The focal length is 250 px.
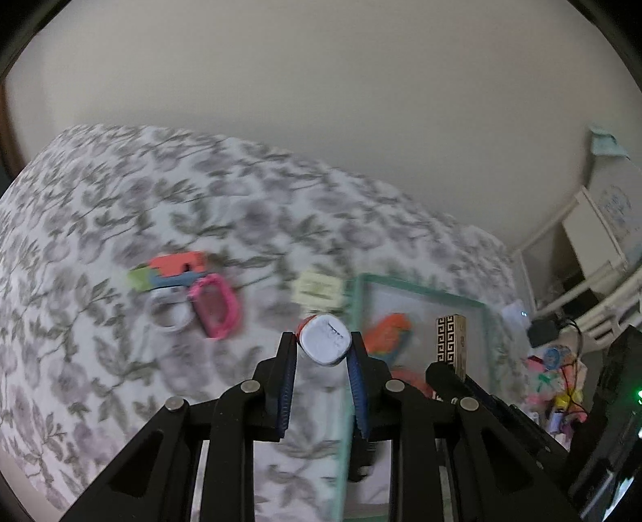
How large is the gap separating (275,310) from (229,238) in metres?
0.115

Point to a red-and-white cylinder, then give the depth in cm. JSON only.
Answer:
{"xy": [326, 339], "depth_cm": 11.1}

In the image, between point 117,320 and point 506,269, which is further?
point 506,269

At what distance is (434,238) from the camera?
1.403ft

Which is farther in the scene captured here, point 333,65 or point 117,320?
point 333,65

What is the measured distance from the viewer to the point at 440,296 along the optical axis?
1.079 feet

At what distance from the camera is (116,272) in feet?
0.778

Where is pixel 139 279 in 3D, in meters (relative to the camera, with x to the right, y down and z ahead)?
(-0.210, 0.018, 0.232)

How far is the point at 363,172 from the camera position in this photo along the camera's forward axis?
18.40 inches

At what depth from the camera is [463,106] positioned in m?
0.325

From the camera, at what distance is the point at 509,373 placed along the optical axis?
318 mm

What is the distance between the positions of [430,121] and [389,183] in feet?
0.520

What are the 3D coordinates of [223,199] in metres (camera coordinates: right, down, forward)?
(-0.142, -0.091, 0.339)

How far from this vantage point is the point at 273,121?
416 mm

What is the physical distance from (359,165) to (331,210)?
0.146m

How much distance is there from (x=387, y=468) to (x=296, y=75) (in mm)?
583

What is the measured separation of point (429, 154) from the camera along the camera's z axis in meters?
0.418

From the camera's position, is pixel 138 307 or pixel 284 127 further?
pixel 284 127
